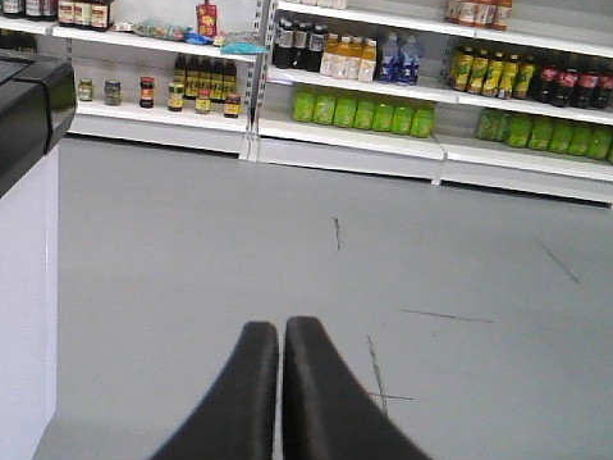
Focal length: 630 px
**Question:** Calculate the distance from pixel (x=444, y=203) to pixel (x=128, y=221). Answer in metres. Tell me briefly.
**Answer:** roughly 1.38 m

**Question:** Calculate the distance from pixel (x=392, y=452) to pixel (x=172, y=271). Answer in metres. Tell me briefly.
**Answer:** roughly 1.88 m

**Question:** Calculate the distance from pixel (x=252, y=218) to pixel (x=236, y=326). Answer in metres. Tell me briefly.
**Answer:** roughly 0.69 m

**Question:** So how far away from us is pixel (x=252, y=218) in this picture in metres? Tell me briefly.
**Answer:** Roughly 2.34 m from the viewpoint.

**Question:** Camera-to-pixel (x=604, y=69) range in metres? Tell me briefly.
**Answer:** 3.11 m or so.

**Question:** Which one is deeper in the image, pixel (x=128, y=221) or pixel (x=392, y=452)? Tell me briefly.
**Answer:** Probably pixel (x=128, y=221).

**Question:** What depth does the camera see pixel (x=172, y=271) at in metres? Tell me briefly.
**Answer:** Maybe 1.91 m.

